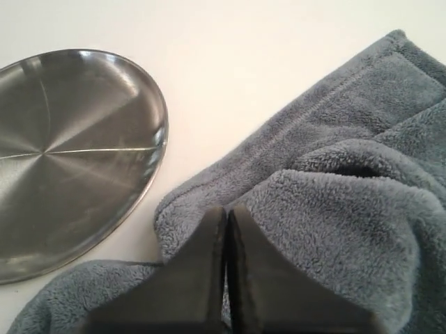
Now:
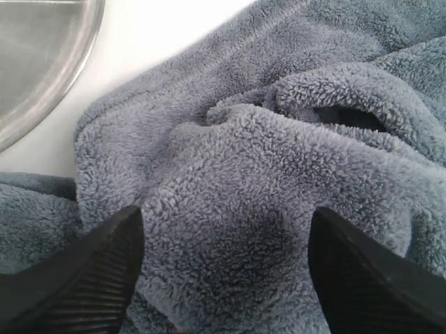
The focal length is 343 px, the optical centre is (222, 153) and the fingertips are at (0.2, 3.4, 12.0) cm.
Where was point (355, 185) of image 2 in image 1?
[360, 204]
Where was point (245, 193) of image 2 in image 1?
[285, 224]
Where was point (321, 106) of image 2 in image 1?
[331, 170]
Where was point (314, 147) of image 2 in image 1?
[327, 184]
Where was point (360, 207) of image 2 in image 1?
[369, 220]
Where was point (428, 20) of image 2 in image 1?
[404, 110]
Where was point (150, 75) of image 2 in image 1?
[203, 174]
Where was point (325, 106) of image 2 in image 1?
[333, 169]
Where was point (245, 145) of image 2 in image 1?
[279, 191]
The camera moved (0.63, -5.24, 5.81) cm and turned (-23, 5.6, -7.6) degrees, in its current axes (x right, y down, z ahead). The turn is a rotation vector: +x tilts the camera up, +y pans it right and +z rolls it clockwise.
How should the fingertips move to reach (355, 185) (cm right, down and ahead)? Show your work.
Match in image 1: (360, 204)
Lens distortion: small
Without the rotation = (360, 204) rotated by (23, -5.6, 7.6) degrees = (325, 81)
Shift in y = 81 − 185 = -104 px
Pixels from centre = 81 − 153 = -72 px
Depth = (focal length × move down − pixels from centre × move ahead) / shift = (343 × (-5.24) − (-72) × 5.81) / (-104) = (-1797.32 − (-418.32)) / (-104) = -1379 / (-104) = 13.3 cm
Right of the camera = (x − centre x) × depth / focal length = (355 − 222) × 13.3 / 343 = 5.2 cm
Down from the camera = (y − centre y) × depth / focal length = (185 − 153) × 13.3 / 343 = 1.2 cm
Offset = (right, down, depth) − fingertips = (5.2, 1.2, 13.3) − (0.2, 3.4, 12.0) = (5.0, -2.2, 1.3) cm
Would closing now pinch that exact spot? no
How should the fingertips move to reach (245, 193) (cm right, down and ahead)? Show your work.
Match in image 1: (285, 224)
Lens distortion: small
Without the rotation = (285, 224) rotated by (23, -5.6, 7.6) degrees = (250, 90)
Shift in y = 90 − 193 = -103 px
Pixels from centre = 90 − 153 = -63 px
Depth = (focal length × move down − pixels from centre × move ahead) / shift = (343 × (-5.24) − (-63) × 5.81) / (-103) = (-1797.32 − (-366.03)) / (-103) = -1431.29 / (-103) = 13.9 cm
Right of the camera = (x − centre x) × depth / focal length = (245 − 222) × 13.9 / 343 = 0.9 cm
Down from the camera = (y − centre y) × depth / focal length = (193 − 153) × 13.9 / 343 = 1.6 cm
Offset = (right, down, depth) − fingertips = (0.9, 1.6, 13.9) − (0.2, 3.4, 12.0) = (0.7, -1.8, 1.9) cm
Would closing now pinch that exact spot? no
